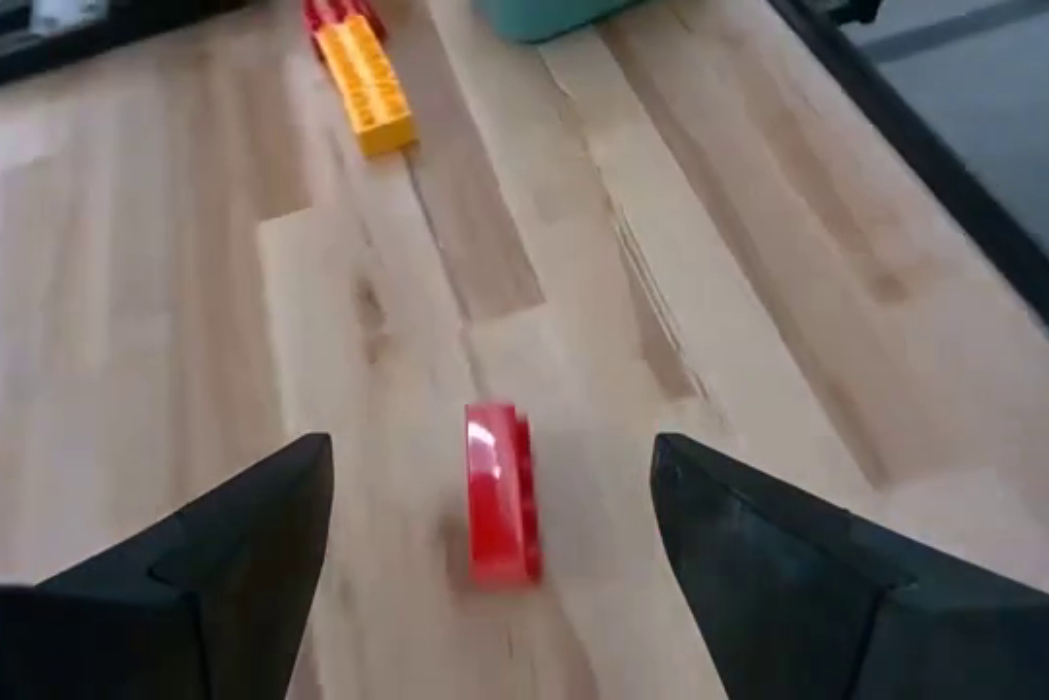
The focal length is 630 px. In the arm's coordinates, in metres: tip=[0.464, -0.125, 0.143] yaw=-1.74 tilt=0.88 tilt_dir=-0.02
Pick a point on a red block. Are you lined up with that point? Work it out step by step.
Red block: pixel (504, 525)
Going straight down, the gripper lands at: (543, 599)
Error right in the image ≈ -0.011 m
Error up in the image ≈ 0.021 m
Image right, in the arm's axes = (cos(yaw), sin(yaw)) = (cos(-1.74), sin(-1.74)) = (-0.168, -0.986)
Image up, in the arm's axes = (-sin(yaw), cos(yaw)) = (0.986, -0.168)
Move = error right · image right + error up · image up = -0.011 · (-0.168, -0.986) + 0.021 · (0.986, -0.168) = (0.023, 0.007) m
New position = tip + move = (0.464, -0.125) + (0.023, 0.007) = (0.487, -0.118) m
Length of the move = √(0.023² + 0.007²) = 0.024 m
Lined up (within 0.02 m)? 0.024 ≥ 0.02, so no
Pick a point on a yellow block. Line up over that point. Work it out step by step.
Yellow block: pixel (373, 100)
Going straight down, the gripper lands at: (543, 599)
Error right in the image ≈ -0.069 m
Error up in the image ≈ 0.255 m
Image right, in the arm's axes = (cos(yaw), sin(yaw)) = (cos(-1.74), sin(-1.74)) = (-0.168, -0.986)
Image up, in the arm's axes = (-sin(yaw), cos(yaw)) = (0.986, -0.168)
Move = error right · image right + error up · image up = -0.069 · (-0.168, -0.986) + 0.255 · (0.986, -0.168) = (0.263, 0.025) m
New position = tip + move = (0.464, -0.125) + (0.263, 0.025) = (0.727, -0.100) m
Length of the move = √(0.263² + 0.025²) = 0.264 m
Lined up before moving (within 0.02 m)? 0.264 ≥ 0.02, so no
